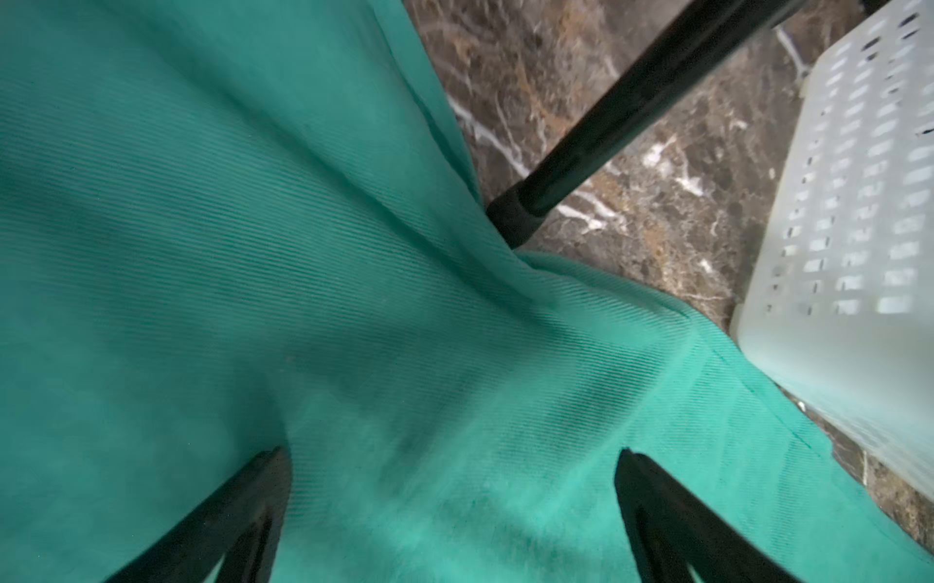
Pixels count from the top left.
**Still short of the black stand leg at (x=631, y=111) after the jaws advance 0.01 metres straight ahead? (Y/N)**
Y

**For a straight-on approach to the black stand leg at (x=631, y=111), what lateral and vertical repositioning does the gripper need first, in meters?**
Move 0.039 metres right and 0.087 metres up to align with the black stand leg at (x=631, y=111).

